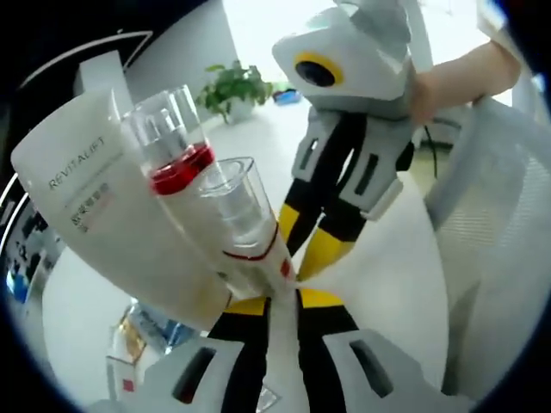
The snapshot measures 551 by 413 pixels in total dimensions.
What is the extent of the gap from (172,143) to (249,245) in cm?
6.4

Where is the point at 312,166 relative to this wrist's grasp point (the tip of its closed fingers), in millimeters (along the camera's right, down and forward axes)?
(27, -79, 6)

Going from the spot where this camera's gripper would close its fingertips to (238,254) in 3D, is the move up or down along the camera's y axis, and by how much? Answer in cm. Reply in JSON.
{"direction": "up", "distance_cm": 2.7}

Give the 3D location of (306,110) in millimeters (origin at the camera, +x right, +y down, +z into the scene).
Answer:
(114, -411, 709)

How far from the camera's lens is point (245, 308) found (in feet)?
0.278

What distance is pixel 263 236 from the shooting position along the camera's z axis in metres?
0.084

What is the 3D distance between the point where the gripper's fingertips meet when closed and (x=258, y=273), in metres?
0.033

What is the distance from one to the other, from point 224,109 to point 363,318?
0.916 meters

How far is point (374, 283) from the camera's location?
0.439 ft

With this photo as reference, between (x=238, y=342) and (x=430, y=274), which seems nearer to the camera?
(x=238, y=342)

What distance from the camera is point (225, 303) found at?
11.6 cm

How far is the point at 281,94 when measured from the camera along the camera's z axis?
3.271 ft

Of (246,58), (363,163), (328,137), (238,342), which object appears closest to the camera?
(238,342)

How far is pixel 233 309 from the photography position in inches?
3.27

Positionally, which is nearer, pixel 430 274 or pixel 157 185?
pixel 157 185

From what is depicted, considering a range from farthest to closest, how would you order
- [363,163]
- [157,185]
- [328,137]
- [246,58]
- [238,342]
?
[246,58], [328,137], [363,163], [157,185], [238,342]

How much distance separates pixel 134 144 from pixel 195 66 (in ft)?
9.440

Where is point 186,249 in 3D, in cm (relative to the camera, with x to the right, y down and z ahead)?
(-5.0, 2.4, 8.8)

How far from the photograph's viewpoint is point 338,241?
10.3 cm

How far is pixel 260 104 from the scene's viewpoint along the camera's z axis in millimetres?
871

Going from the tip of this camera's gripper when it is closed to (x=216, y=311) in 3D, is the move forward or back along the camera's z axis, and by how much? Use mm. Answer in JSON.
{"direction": "back", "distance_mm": 18}

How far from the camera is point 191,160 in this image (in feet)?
0.275

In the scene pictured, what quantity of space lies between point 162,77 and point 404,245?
11.340 feet

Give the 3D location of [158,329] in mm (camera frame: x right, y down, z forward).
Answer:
(-128, 132, 128)

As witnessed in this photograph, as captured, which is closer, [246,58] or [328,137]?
[328,137]

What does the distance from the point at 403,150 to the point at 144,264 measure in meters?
0.145

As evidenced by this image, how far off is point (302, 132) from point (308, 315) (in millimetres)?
466
